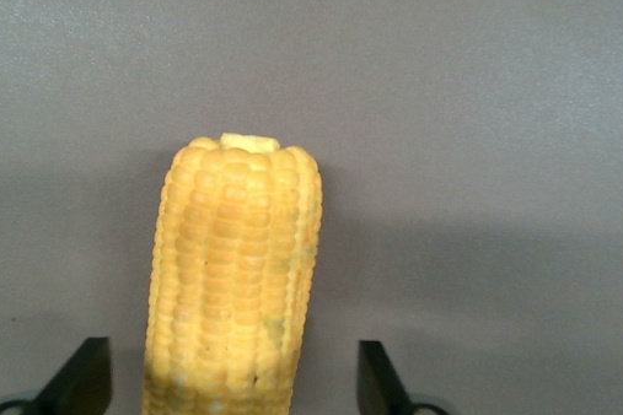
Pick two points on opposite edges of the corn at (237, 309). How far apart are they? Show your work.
Actual span ≈ 4.9 cm
Edges: (148, 301), (305, 316)
Span in the image = sqrt((305 - 148)^2 + (316 - 301)^2) = 158 px
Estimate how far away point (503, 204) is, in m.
0.17
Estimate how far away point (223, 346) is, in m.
0.14
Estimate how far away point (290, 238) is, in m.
0.14
